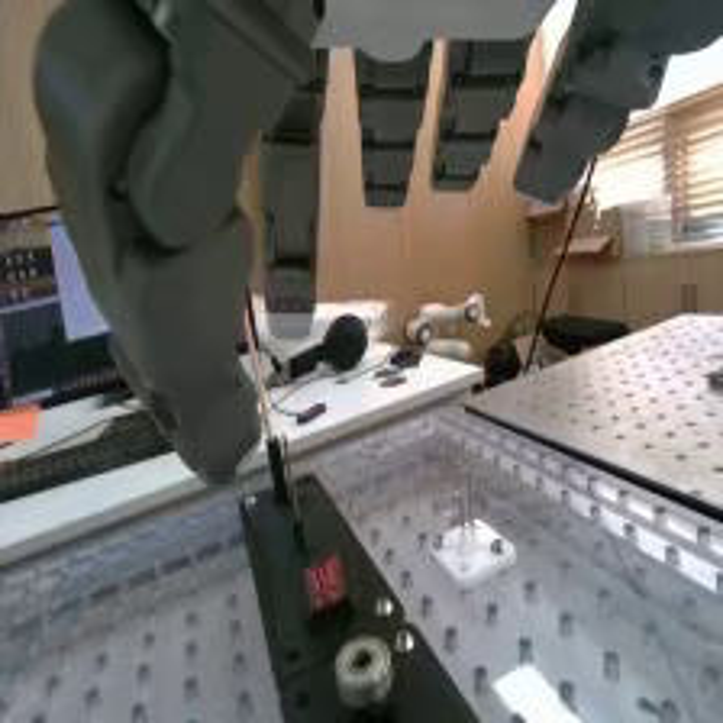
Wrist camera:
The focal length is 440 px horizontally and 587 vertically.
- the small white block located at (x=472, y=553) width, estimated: 0.034m.
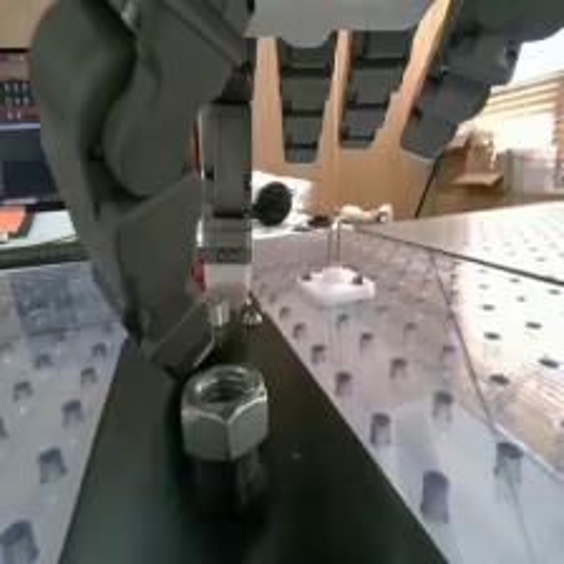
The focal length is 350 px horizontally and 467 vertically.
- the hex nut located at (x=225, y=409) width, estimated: 0.018m.
